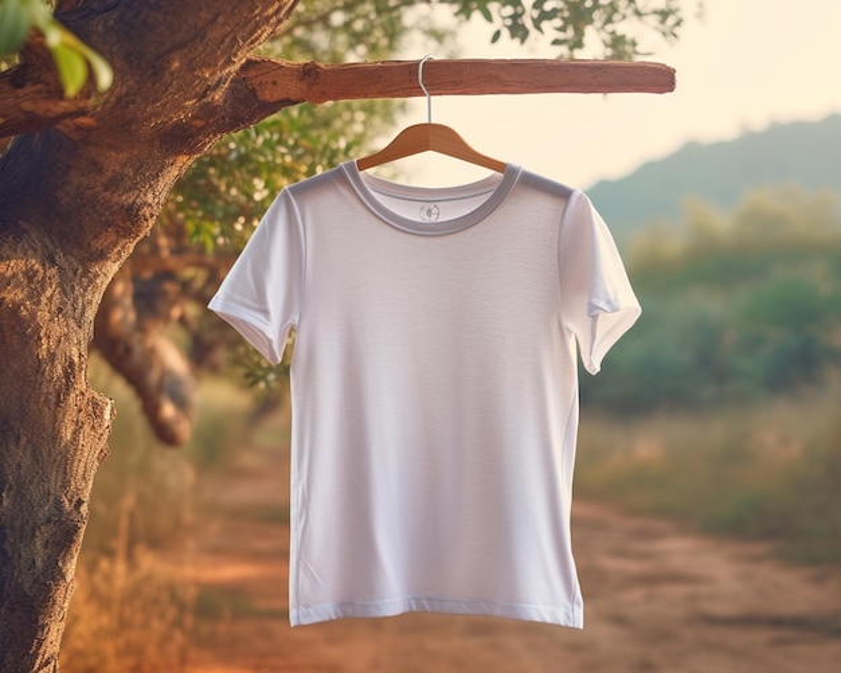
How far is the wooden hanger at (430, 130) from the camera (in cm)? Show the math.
Opposite edges: (356, 163), (507, 163)
Physical span ≈ 29.2 cm
Apparent span = 507 - 356 = 151 px
Focal length ≈ 1050 px
Distance from the camera = focal length × physical span / apparent span = 1050 × 29.2 / 151 = 203.0 cm
